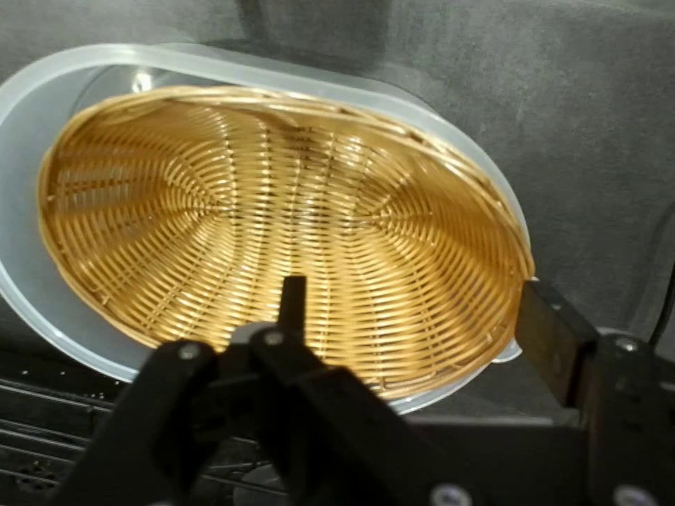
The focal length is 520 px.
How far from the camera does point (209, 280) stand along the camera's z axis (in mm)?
278

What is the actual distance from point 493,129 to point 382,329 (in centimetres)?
11.9

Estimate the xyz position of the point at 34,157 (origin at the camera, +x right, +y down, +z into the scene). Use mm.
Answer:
(-146, -46, 246)

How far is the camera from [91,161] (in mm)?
224

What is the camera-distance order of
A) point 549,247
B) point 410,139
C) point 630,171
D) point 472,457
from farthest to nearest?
1. point 549,247
2. point 630,171
3. point 410,139
4. point 472,457

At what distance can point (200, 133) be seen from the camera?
0.256 metres

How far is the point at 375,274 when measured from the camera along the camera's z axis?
0.287 m

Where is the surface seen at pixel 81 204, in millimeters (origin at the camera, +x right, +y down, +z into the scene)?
(-116, -22, 231)

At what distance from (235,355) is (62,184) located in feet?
0.470

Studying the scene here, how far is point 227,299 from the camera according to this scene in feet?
0.908

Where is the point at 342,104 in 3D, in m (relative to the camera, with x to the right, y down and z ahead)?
(0.002, -0.055, 0.190)

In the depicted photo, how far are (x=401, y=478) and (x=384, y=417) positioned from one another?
16 millimetres

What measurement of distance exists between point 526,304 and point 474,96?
0.139 m

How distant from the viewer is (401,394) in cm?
25.4

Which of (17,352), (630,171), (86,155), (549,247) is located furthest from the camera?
(17,352)

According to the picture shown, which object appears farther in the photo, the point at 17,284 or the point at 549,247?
the point at 549,247

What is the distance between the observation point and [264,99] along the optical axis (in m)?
0.185

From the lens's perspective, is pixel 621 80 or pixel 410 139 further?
pixel 621 80

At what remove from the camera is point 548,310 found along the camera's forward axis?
0.475 feet

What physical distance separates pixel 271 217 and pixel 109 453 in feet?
0.712

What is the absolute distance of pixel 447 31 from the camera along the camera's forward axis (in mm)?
250

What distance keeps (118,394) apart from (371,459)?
31.0 cm

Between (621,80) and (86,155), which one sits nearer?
(86,155)
